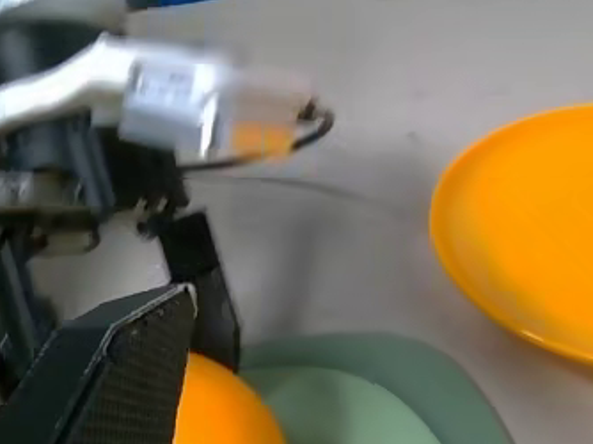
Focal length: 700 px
<question>Determine the distance from the point at (430, 386) to the point at (434, 180). Report lengths in millimetres. Tell me briefly.</question>
<answer>The straight-line distance between the point at (430, 386) and the point at (434, 180) is 155 mm.</answer>
<question>I'm wondering how far the point at (102, 162) is from the point at (398, 217). Report lengths in millimetres. Tell me briefly.</question>
<answer>Between the point at (398, 217) and the point at (102, 162), the distance is 190 mm.</answer>
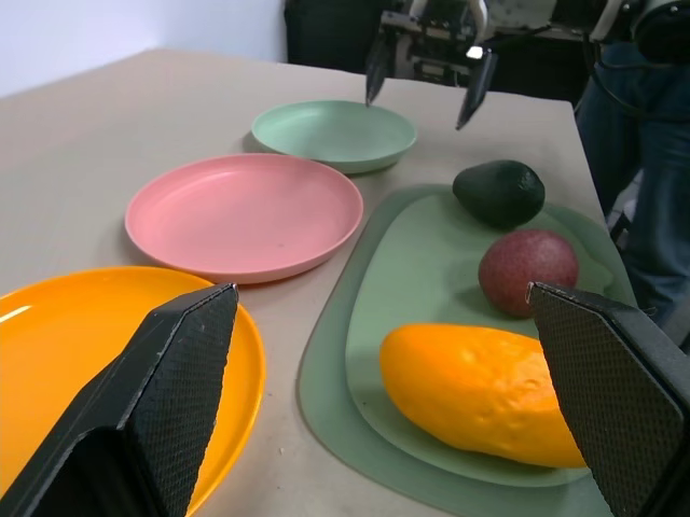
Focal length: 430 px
<question>Determine the distance from the point at (264, 448) to the point at (427, 38). Report lengths in millimetres. Tell me briefly.</question>
<answer>The straight-line distance between the point at (264, 448) and the point at (427, 38) is 323 mm.</answer>
<question>I'm wondering how far the point at (238, 500) is from the point at (585, 439). Report lengths in millimetres. Tell me briefly.</question>
<answer>Between the point at (585, 439) and the point at (238, 500), the distance is 164 mm.</answer>
